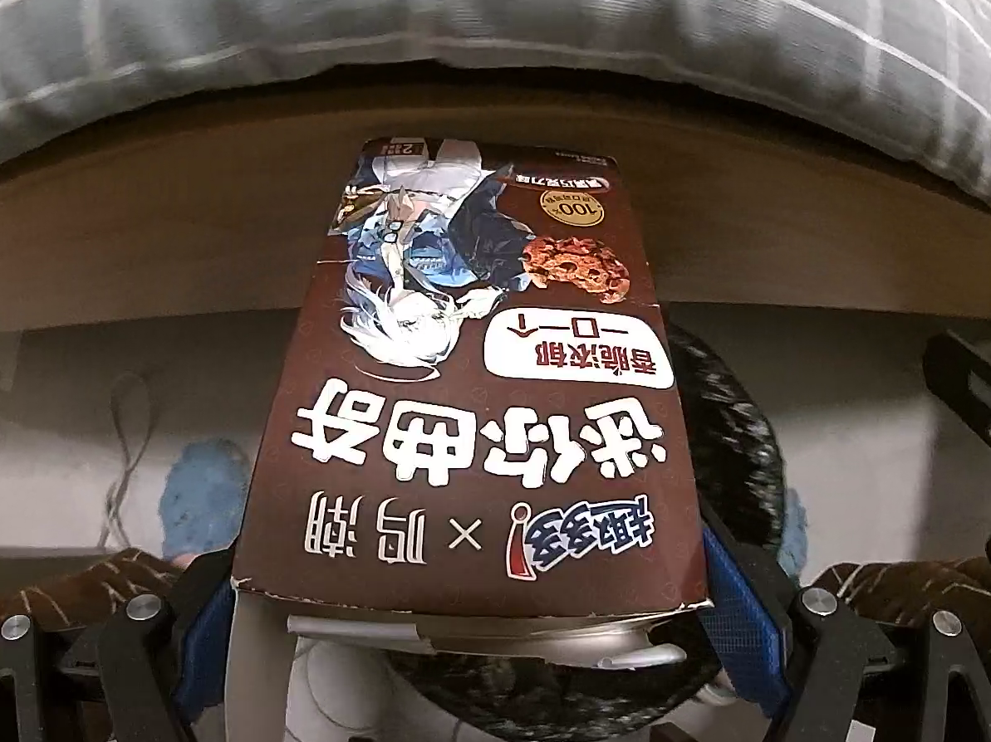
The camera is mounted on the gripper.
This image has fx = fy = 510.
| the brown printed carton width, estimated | 8.5 cm |
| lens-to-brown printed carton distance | 9.8 cm |
